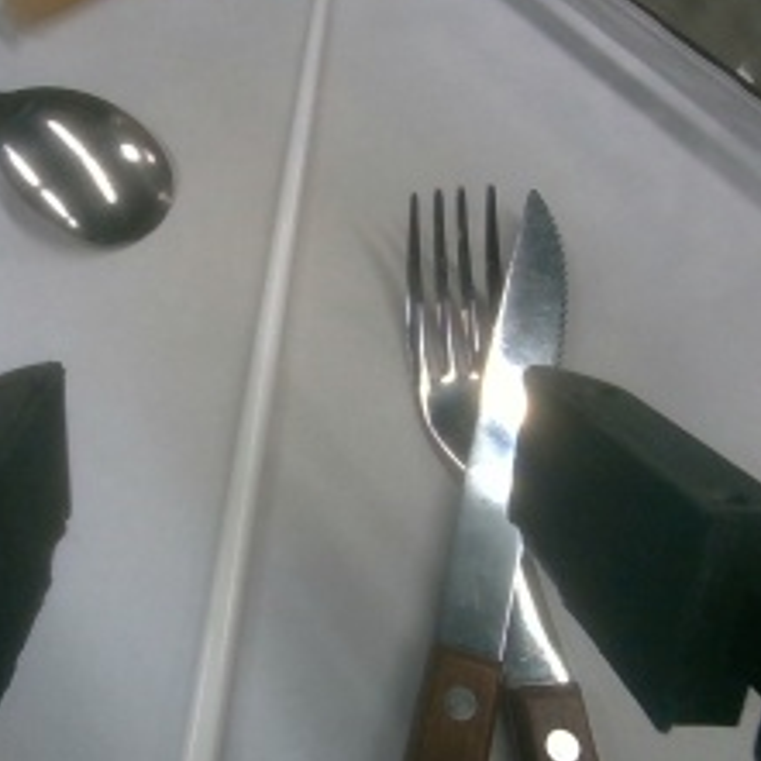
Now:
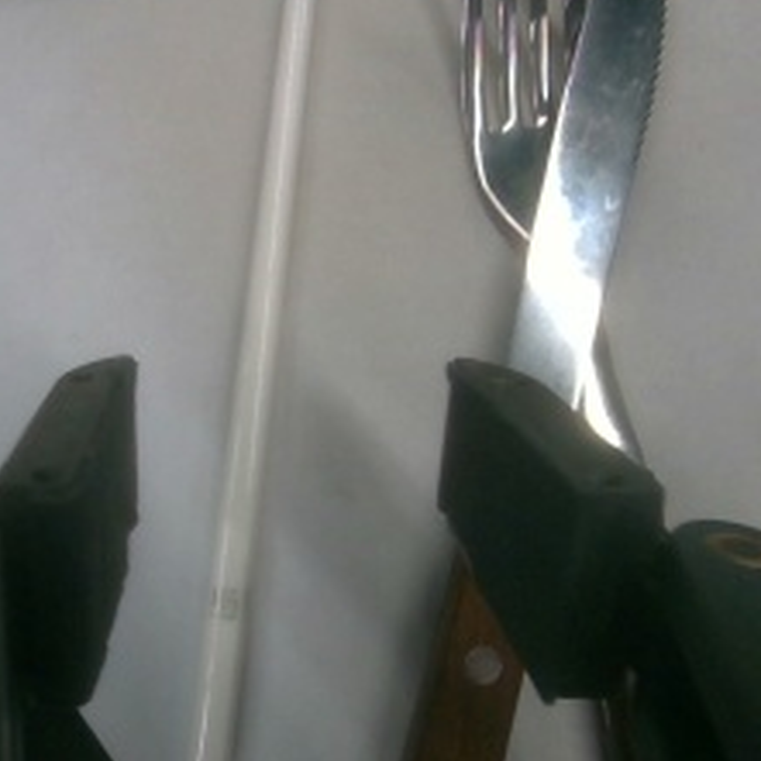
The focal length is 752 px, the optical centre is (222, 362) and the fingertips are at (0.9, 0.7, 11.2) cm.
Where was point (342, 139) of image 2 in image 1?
[310, 382]
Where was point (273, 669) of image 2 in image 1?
out of view
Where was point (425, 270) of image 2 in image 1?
[378, 493]
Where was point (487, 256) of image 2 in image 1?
[431, 484]
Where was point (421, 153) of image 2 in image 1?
[376, 396]
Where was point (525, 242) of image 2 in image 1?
[462, 472]
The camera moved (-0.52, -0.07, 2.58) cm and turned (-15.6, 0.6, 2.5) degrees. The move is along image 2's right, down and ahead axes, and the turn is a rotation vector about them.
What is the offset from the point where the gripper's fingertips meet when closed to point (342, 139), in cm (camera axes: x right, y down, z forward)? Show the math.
In image 1: (310, 382)
Lens distortion: small
With the camera's turn undone = (310, 382) rotated by (15.6, -0.6, -2.5) degrees = (301, 170)
Shift in x = 301 - 342 = -41 px
Pixels from centre = 301 - 222 = 79 px
Depth = (focal length * move right - pixels from centre * move ahead) / shift = (752 * (-0.52) - 79 * 2.58) / (-41) = (-391.04 - 203.82) / (-41) = -594.86 / (-41) = 14.5 cm
Right of the camera = (x - centre x) * depth / focal length = (342 - 222) * 14.5 / 752 = 2.3 cm
Down from the camera = (y - centre y) * depth / focal length = (139 - 362) * 14.5 / 752 = -4.3 cm
From the fingertips = (right, down, depth) - fingertips = (2.3, -4.3, 14.5) - (0.9, 0.7, 11.2) = (1.4, -5.0, 3.3) cm
Between the fingers? no
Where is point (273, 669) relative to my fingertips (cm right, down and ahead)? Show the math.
In image 1: out of view, so can't triangulate
Estimated depth ≈ 13.3 cm
Right of the camera = (x - centre x) * depth / focal length = (273 - 222) * 13.3 / 752 = 0.9 cm
Down from the camera = (y - centre y) * depth / focal length = (669 - 362) * 13.3 / 752 = 5.4 cm
From the fingertips = (right, down, depth) - fingertips = (0.9, 5.4, 13.3) - (0.9, 0.7, 11.2) = (0.0, 4.7, 2.1) cm
Between the fingers? no
